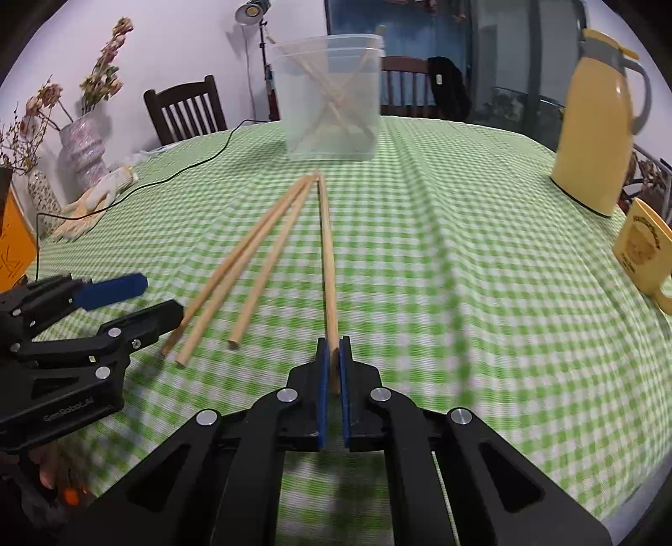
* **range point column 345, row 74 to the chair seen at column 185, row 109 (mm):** 854
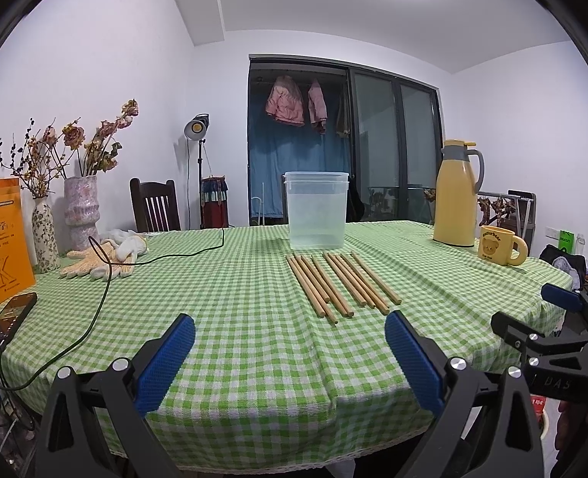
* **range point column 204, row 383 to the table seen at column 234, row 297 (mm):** 155
